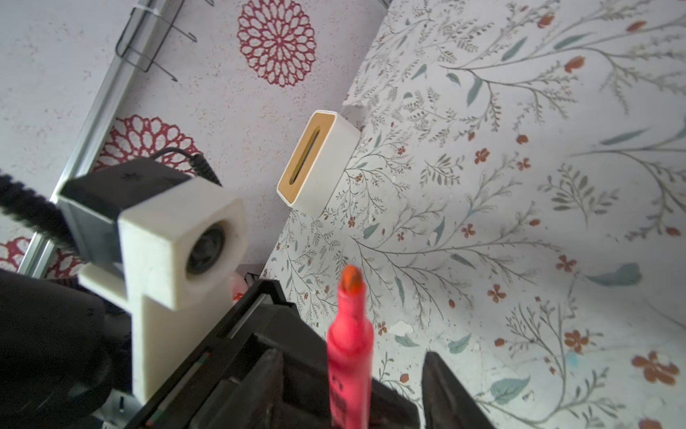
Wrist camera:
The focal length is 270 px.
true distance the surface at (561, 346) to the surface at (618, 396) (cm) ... 3.4
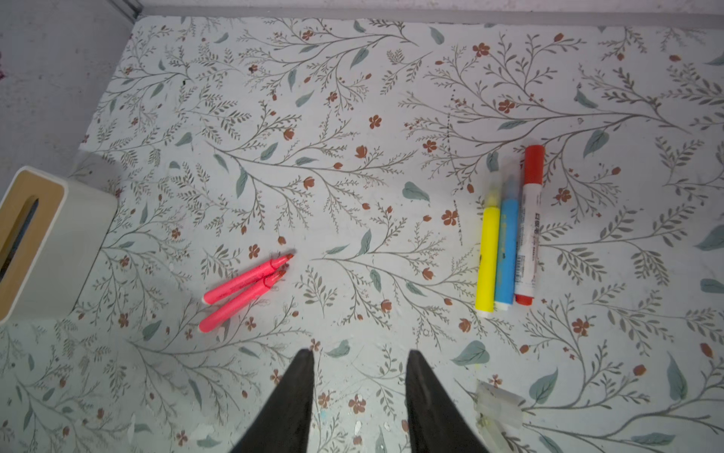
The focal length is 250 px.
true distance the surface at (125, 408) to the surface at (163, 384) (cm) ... 6.0
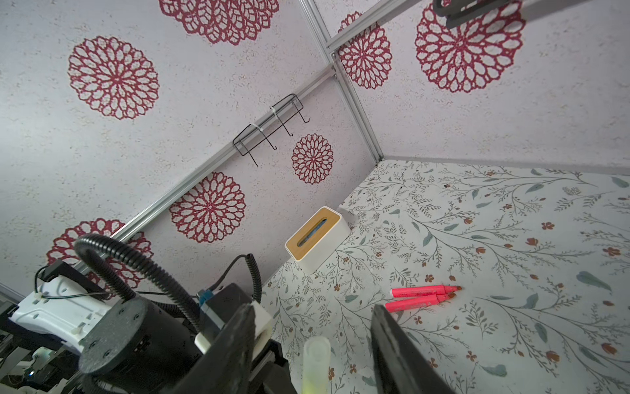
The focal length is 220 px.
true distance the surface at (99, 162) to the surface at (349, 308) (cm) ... 67.1
